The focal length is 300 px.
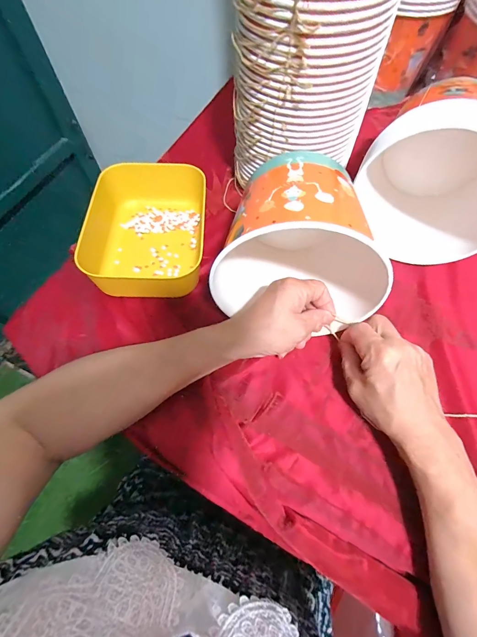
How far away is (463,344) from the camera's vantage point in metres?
0.352

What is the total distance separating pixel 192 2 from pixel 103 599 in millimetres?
1765

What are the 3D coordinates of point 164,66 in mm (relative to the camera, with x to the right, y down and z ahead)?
(-315, -1073, 1289)

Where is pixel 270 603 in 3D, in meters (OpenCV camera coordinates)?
(0.025, 0.227, 0.242)

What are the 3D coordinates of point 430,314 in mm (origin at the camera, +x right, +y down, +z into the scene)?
(236, -5, 372)

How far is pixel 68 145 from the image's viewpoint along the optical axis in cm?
119.9

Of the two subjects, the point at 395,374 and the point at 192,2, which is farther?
the point at 192,2

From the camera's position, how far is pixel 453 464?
0.247 m

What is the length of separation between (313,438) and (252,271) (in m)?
0.197

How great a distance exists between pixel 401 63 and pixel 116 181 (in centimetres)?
51.0

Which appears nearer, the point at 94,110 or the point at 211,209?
the point at 211,209

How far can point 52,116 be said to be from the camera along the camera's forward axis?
1.081 metres

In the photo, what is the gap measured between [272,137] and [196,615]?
468mm

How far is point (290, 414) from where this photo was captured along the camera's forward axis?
1.045 ft

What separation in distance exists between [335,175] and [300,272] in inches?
4.85

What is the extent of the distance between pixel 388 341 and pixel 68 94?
54.42 inches

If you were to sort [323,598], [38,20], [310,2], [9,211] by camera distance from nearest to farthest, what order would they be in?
[310,2]
[323,598]
[38,20]
[9,211]

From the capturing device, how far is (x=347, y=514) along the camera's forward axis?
0.906 ft

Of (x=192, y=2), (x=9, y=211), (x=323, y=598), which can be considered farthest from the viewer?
(x=192, y=2)

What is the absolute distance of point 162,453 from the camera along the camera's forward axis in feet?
1.035

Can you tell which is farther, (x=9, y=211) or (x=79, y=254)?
(x=9, y=211)

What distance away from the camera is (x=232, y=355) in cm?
29.3

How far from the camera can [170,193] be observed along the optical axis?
0.438 meters
